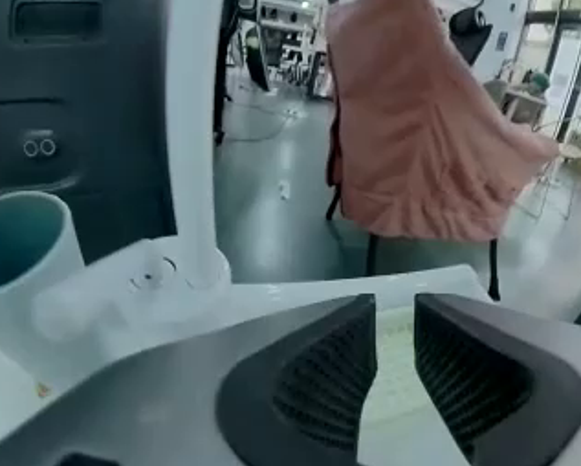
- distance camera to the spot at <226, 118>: 8.0ft
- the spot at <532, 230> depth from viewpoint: 4.3ft
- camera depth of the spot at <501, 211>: 2.2ft
